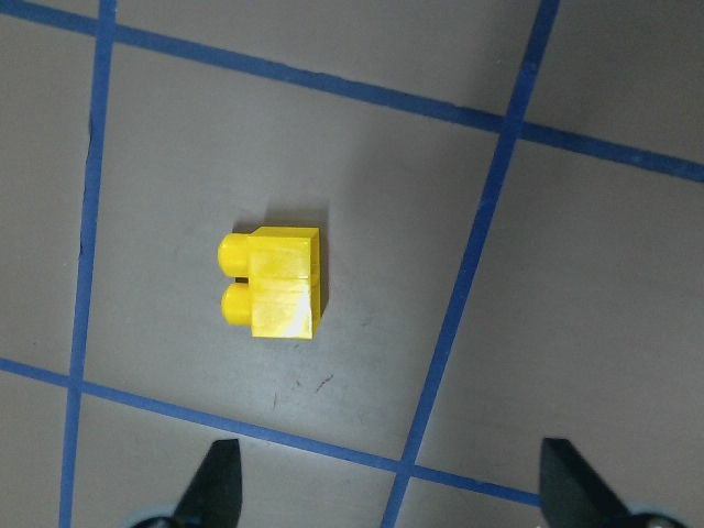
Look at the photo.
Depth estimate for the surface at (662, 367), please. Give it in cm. roughly 32.2 cm
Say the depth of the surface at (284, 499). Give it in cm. roughly 37.3 cm
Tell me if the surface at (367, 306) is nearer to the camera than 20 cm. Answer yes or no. no
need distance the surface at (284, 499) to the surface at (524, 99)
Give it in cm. roughly 31.4 cm
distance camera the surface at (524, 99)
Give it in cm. roughly 28.2 cm
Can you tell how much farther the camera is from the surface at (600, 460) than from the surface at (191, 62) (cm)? roughly 5.5 cm
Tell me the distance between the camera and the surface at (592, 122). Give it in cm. roughly 28.3 cm
